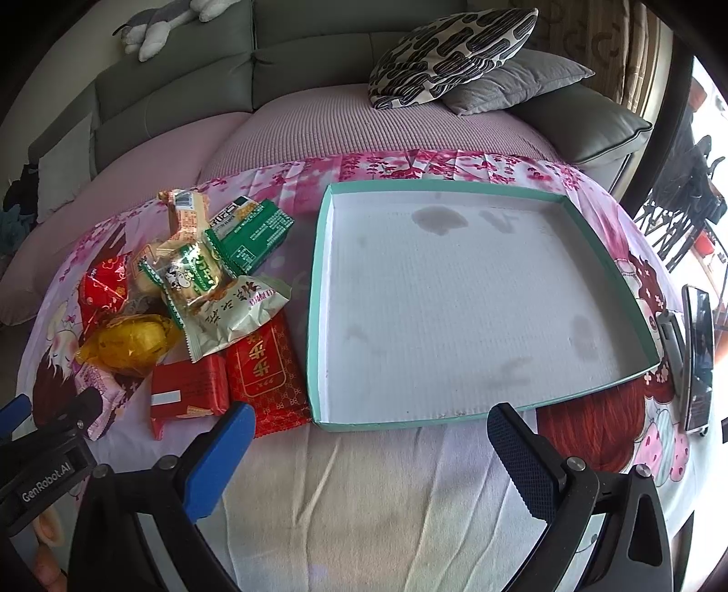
Q: What's the depth to point (377, 206) (metres)?
A: 0.275 meters
Q: Is it point (293, 406) or point (568, 250) that's closer to the camera?
A: point (293, 406)
Q: How far does point (331, 348) lie from the point of view of this shot (metres)?
A: 0.197 meters
